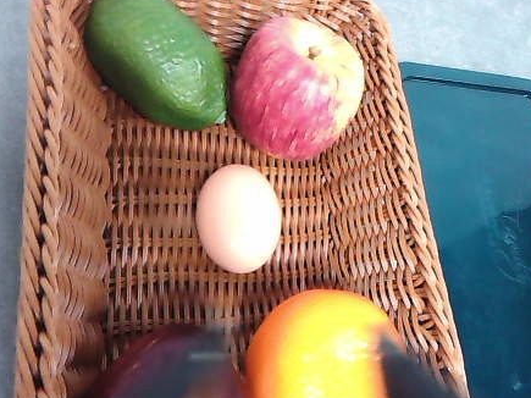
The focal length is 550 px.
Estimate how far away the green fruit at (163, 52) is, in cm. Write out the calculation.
Physical size ≈ 5.5 cm
Edges: (124, 99), (192, 20)
Apparent size = √((192 − 124)² + (99 − 20)²) = 104 px
Distance = focal length × physical size ÷ apparent size = 550 × 5.5 ÷ 104 = 29.1 cm
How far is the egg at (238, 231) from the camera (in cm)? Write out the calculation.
Physical size ≈ 5.6 cm
Edges: (238, 165), (238, 272)
Apparent size = 272 − 165 = 107 px
Distance = focal length × physical size ÷ apparent size = 550 × 5.6 ÷ 107 = 28.8 cm
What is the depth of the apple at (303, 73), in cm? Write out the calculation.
Physical size ≈ 7.6 cm
Edges: (268, 151), (324, 27)
Apparent size = √((324 − 268)² + (151 − 27)²) = 136 px
Distance = focal length × physical size ÷ apparent size = 550 × 7.6 ÷ 136 = 30.7 cm
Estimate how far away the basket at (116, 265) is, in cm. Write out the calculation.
Physical size ≈ 20.2 cm
Edges: (23, 206), (411, 139)
Apparent size = √((411 − 23)² + (206 − 139)²) = 394 px
Distance = focal length × physical size ÷ apparent size = 550 × 20.2 ÷ 394 = 28.2 cm
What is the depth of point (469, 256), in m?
0.38
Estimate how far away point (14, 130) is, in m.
0.30
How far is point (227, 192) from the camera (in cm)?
28.0
